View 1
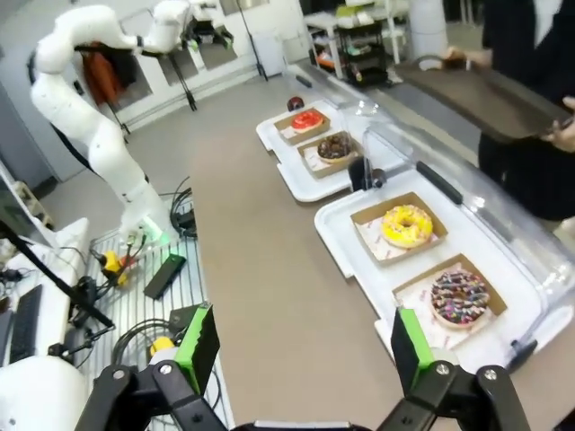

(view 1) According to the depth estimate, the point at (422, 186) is 0.66 m from the camera.
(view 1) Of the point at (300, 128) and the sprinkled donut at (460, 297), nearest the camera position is the sprinkled donut at (460, 297).
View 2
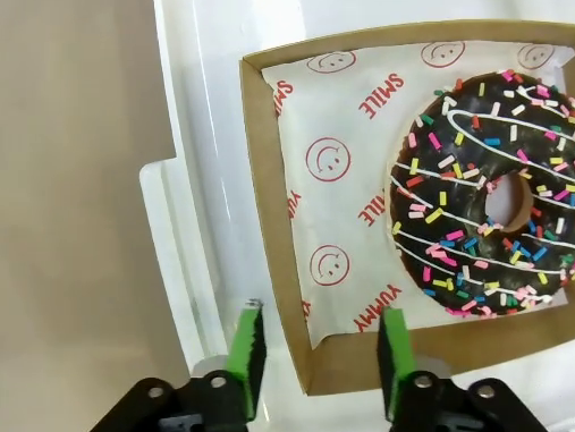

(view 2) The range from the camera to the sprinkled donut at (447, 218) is 0.13 m.
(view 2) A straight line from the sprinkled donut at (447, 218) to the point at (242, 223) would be 0.08 m long.
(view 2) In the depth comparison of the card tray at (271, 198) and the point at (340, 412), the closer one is the card tray at (271, 198).
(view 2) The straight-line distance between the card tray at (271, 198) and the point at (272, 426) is 0.12 m.
